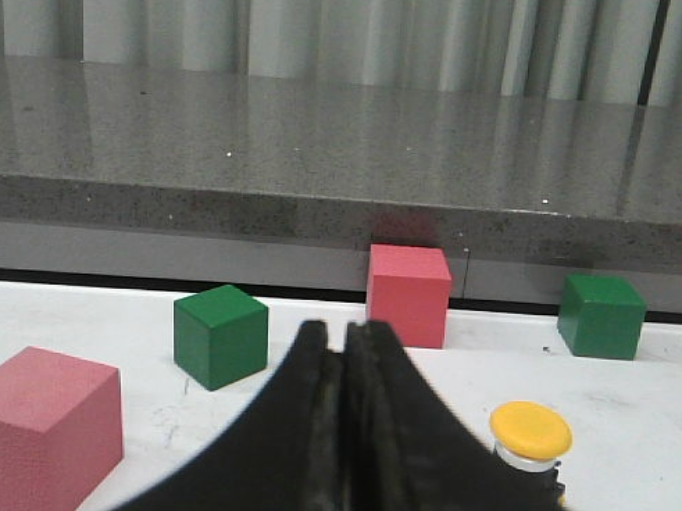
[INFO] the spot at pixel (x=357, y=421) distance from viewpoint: 10.2 cm.
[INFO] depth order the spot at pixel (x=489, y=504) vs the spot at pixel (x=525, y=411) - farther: The spot at pixel (x=525, y=411).
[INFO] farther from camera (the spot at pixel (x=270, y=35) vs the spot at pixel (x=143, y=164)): The spot at pixel (x=270, y=35).
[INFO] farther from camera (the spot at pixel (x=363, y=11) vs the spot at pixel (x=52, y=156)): The spot at pixel (x=363, y=11).
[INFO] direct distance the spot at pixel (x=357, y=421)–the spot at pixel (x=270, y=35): 109.2 cm.
